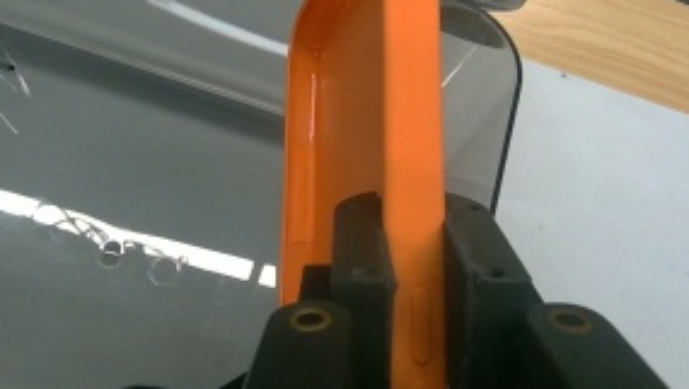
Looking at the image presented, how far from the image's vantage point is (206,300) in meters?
0.21

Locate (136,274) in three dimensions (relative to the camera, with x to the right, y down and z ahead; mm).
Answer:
(-82, 32, 208)

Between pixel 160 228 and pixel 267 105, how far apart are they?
0.07 m

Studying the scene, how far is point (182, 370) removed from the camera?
0.651 ft

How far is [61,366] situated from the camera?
0.19 metres

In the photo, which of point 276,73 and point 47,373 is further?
point 276,73

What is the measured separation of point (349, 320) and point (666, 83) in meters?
0.32

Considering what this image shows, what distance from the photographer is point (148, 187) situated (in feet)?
0.73

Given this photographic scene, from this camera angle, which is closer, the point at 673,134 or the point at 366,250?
the point at 366,250

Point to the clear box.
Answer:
(88,201)

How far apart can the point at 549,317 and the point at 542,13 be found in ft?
0.94

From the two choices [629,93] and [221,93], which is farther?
[629,93]

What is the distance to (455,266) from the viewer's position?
0.08m

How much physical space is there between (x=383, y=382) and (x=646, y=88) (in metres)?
0.30

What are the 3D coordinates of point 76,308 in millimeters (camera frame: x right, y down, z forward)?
(-102, 43, 201)

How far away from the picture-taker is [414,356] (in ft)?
0.28

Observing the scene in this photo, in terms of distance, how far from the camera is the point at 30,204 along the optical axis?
0.21 meters

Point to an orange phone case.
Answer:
(368,141)

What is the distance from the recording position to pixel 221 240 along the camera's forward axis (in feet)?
0.71
